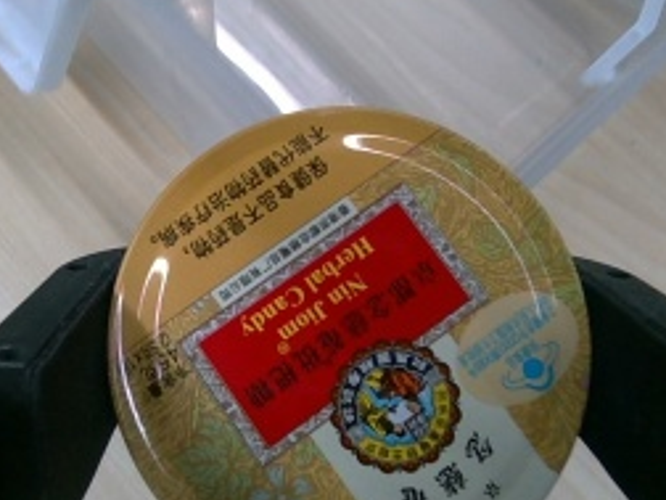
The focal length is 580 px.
If you stretched a string from the round golden candy tin near x=350, y=342 straight to point x=67, y=170, how long would it be, in cm?
Answer: 20
How far off is point x=249, y=17 from whoever took this picture, in cm?
Answer: 26
From where the camera stands, is point x=247, y=342 or point x=405, y=41 closer?
Answer: point x=247, y=342
Say the depth of the round golden candy tin near x=350, y=342. (Unit: cm)
Answer: 7
Can you tell me whether point x=336, y=252 or point x=67, y=170 is closer to the camera?
Answer: point x=336, y=252
Tell me the depth offset from point x=186, y=271 to point x=313, y=38. (Unit: cm)
Answer: 19
Please determine how far apart point x=405, y=41 and point x=336, y=252 are. (Unit: cm)
Answer: 22
